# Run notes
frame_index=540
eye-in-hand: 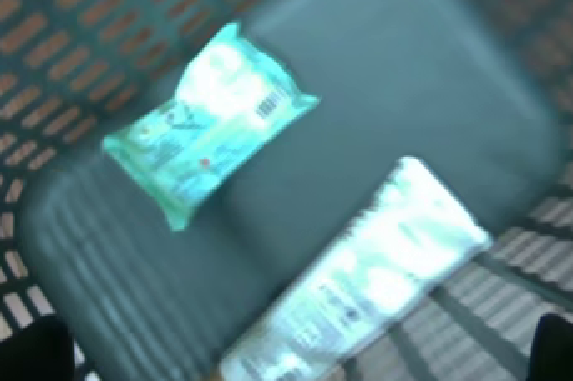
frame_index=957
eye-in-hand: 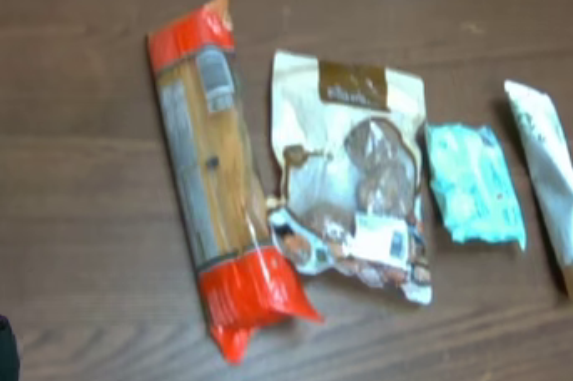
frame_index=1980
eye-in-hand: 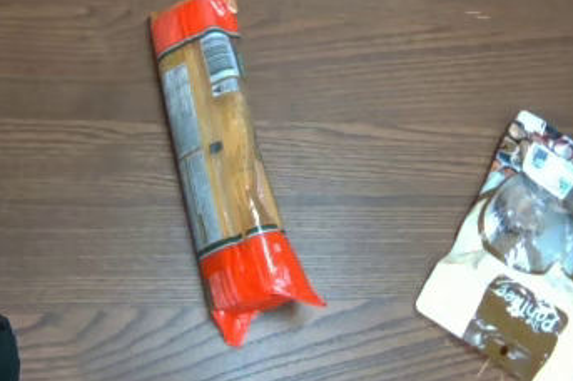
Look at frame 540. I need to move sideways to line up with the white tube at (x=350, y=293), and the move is 4cm right.
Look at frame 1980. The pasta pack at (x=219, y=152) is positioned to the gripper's left.
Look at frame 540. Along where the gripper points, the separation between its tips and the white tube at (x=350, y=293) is 20cm.
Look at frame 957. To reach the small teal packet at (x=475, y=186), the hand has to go right.
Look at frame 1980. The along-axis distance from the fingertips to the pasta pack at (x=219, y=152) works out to 32cm.
